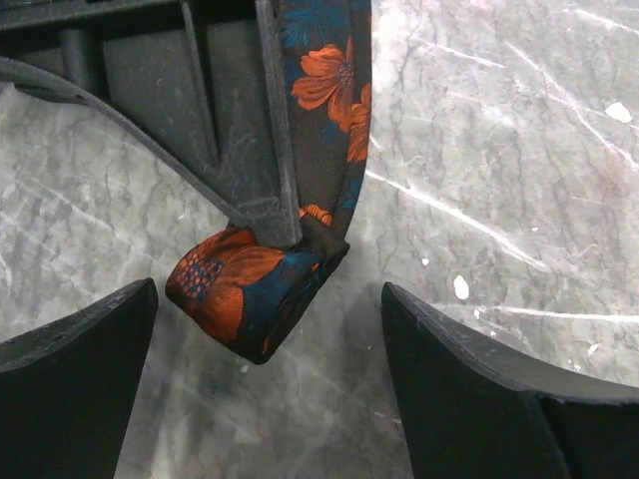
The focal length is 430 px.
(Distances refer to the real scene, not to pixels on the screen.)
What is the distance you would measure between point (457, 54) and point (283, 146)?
0.115 meters

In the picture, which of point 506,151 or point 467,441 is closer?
point 467,441

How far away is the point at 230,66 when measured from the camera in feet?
0.440

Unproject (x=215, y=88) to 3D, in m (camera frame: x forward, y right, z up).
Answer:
(0.135, -0.033, 0.048)

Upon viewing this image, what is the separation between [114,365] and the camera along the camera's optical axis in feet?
0.362

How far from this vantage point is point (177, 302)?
0.438 feet

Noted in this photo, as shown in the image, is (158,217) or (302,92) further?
(158,217)

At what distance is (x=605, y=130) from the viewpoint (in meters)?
0.186

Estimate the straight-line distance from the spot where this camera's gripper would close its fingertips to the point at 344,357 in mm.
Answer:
35

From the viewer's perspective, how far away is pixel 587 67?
0.199 meters

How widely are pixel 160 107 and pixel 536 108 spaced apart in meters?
0.154

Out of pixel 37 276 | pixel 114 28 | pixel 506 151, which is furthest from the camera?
pixel 506 151

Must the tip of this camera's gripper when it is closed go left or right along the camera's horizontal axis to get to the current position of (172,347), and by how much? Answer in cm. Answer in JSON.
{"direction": "left", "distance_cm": 3.4}

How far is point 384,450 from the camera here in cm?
13.8

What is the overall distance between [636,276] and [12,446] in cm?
19.2

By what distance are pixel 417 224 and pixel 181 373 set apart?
0.102 meters

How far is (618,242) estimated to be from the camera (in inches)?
6.59

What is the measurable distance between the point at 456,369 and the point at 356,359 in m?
0.064

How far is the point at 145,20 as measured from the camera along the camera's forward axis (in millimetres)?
127

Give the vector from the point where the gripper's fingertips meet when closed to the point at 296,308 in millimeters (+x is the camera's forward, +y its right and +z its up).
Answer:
(-14, 11, -3)

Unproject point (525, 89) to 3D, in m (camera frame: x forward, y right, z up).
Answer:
(0.193, 0.089, 0.065)

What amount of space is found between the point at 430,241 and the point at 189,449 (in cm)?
11.2

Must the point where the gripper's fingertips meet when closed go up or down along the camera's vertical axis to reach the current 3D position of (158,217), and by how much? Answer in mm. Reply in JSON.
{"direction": "up", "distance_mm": 27}

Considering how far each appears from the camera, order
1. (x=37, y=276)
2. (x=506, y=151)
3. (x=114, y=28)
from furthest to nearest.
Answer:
(x=506, y=151) → (x=37, y=276) → (x=114, y=28)

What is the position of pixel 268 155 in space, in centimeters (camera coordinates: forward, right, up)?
(13.6, -1.7, 2.7)

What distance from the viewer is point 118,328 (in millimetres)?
113

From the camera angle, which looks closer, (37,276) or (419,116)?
(37,276)
